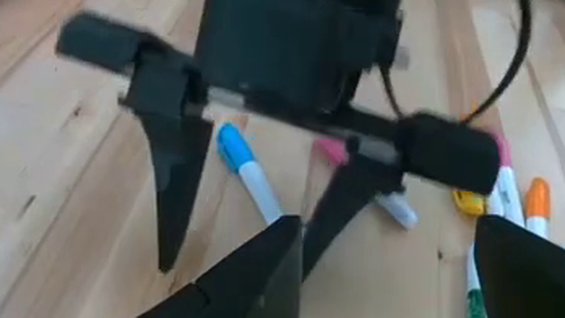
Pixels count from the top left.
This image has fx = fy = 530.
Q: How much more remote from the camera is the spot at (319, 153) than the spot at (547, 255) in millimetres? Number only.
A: 247
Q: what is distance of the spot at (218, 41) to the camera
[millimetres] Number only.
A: 170
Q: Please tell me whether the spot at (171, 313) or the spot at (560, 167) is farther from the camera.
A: spot at (560, 167)
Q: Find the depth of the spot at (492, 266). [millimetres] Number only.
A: 94
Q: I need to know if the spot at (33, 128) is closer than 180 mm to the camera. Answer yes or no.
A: No.
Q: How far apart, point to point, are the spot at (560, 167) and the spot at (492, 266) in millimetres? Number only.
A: 283
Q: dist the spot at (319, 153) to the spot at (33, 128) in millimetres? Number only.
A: 168
